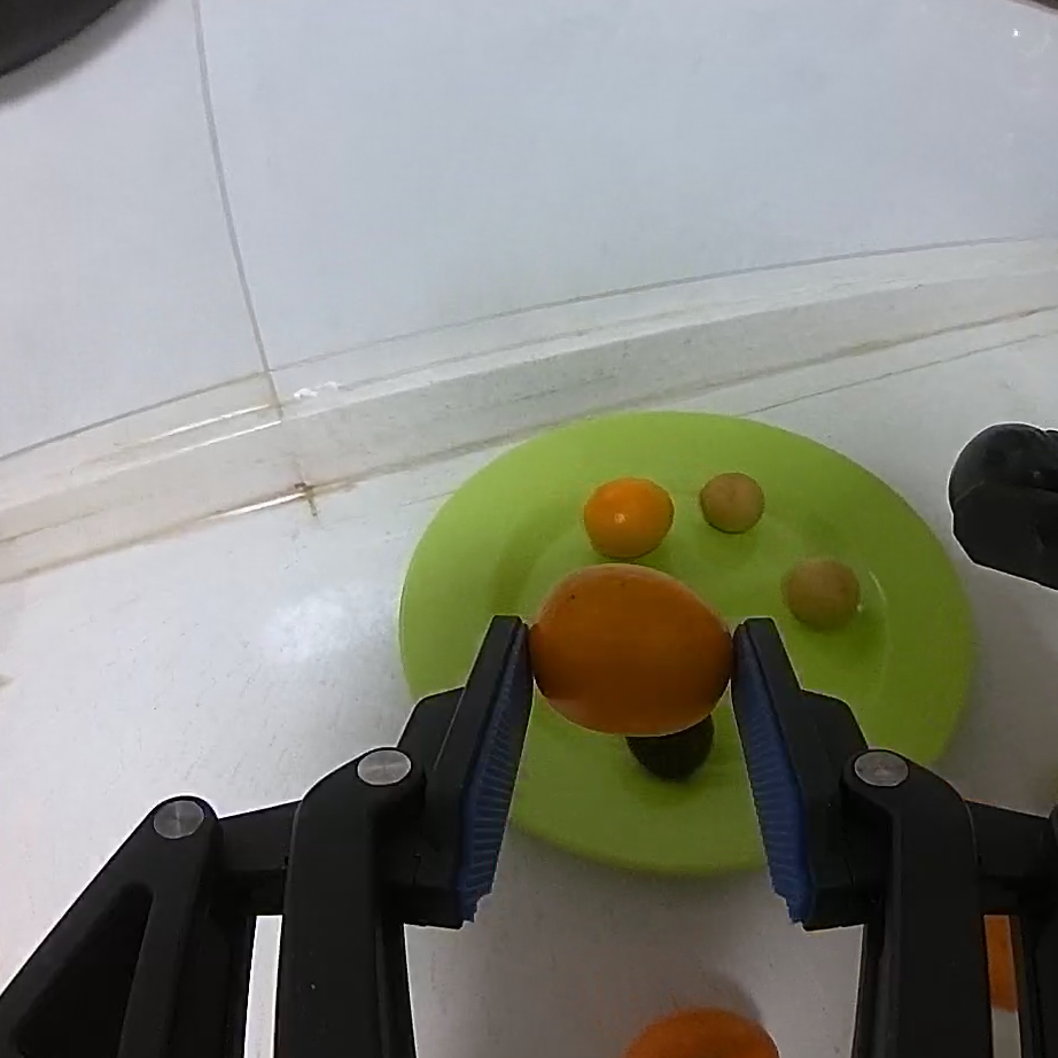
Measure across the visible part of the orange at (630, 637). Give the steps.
Physical span ≈ 2.9 cm
Endpoints: (630, 565), (630, 737)
Span in the image = 737 - 565 = 172 px
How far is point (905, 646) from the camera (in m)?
0.250
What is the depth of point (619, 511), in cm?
28.0
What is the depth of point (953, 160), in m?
0.396
